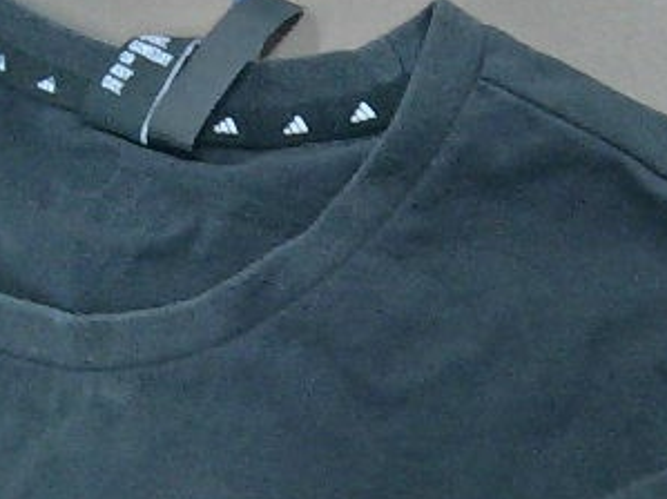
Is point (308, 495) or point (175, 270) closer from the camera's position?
point (308, 495)

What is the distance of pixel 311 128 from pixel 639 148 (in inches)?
3.44

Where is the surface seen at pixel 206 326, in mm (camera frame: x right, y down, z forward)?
(-35, 21, 278)

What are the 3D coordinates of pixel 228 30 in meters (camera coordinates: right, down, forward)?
(-0.030, -0.061, 0.298)

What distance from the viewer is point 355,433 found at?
0.263 metres

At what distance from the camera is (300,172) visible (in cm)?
28.6

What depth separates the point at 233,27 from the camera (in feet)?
0.979

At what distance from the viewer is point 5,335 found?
288mm

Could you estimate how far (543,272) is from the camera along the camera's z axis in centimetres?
26.6

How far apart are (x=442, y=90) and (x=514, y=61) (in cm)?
2.0

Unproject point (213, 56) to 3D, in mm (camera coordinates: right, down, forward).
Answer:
(-34, -53, 294)

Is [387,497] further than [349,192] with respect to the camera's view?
No

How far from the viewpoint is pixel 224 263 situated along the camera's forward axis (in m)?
0.284

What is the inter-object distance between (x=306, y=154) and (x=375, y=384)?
6.7 centimetres

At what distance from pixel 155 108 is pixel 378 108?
0.062 metres

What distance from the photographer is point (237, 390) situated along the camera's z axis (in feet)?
0.893

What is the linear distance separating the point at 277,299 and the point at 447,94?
70 millimetres

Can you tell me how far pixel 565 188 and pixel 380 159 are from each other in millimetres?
49

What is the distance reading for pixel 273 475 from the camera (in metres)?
0.264

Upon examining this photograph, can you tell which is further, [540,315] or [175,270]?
[175,270]

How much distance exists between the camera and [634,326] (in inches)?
10.15
